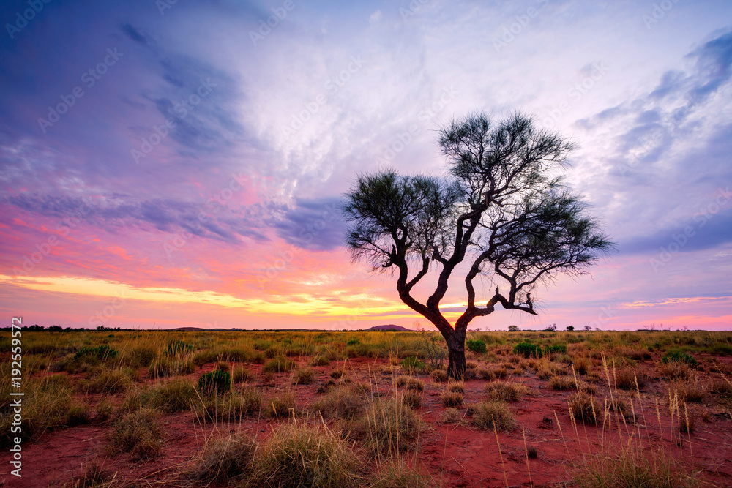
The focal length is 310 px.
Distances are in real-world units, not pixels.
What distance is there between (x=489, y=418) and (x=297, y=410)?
3839 millimetres

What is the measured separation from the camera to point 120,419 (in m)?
5.38

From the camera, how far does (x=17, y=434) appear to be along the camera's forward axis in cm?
505

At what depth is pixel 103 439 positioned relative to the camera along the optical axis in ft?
16.7

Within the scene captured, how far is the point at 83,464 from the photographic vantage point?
13.4 ft

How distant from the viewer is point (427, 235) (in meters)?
12.0

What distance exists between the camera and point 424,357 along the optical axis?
54.0 ft

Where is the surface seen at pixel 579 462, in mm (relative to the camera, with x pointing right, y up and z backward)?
(2972, -3049, -4375)

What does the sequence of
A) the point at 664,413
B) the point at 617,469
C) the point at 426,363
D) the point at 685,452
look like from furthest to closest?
the point at 426,363 > the point at 664,413 > the point at 685,452 > the point at 617,469

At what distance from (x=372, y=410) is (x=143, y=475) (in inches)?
124

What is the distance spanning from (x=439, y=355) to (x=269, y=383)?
26.1ft

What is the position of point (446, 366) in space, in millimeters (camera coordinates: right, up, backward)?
(3334, -5068, -12945)

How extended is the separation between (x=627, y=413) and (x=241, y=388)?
822cm

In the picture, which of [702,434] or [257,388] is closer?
[702,434]

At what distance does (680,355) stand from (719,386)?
279 inches

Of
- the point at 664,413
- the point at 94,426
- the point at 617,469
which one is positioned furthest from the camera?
the point at 664,413

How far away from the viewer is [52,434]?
5383mm

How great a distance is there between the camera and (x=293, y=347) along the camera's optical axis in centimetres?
1884

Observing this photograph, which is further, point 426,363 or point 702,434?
point 426,363

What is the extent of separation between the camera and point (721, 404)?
726 cm

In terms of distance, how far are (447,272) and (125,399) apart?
380 inches

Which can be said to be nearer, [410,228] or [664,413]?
[664,413]

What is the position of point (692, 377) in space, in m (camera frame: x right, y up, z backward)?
(9.82, -4.00, -9.44)
